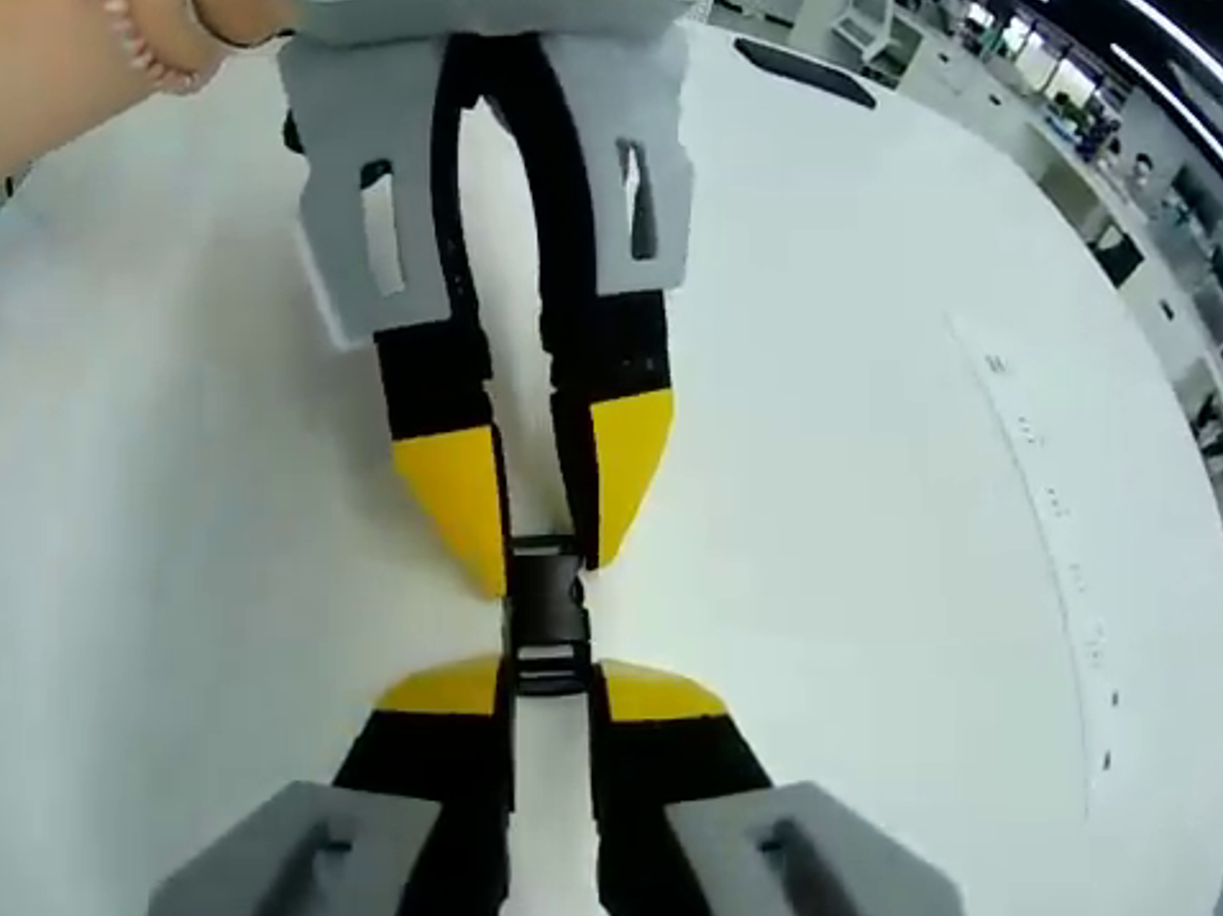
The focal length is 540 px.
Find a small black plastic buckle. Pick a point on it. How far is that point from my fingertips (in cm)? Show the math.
Where the fingertips would meet: pixel (601, 650), depth ≈ 12.8 cm
Small black plastic buckle: pixel (543, 617), depth ≈ 13.0 cm
Forward = object depth − fingertip depth = 13.0 − 12.8 = 0.2 cm
Right of the fingertips ≈ -1.5 cm
Down from the fingertips ≈ -0.8 cm
Straight-line distance = √(forward² + right² + down²) = √(0.2² + (-1.5)² + (-0.8)²) = 1.7 cm
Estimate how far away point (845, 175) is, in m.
0.296
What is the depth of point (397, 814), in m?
0.053
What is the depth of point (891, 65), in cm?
197.2
